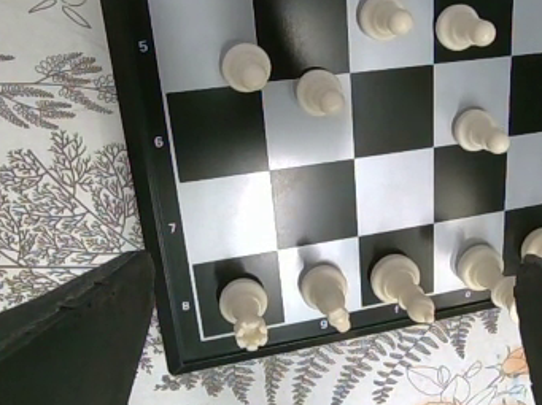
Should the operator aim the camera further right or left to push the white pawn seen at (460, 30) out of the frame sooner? Left
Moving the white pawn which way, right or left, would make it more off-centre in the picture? Right
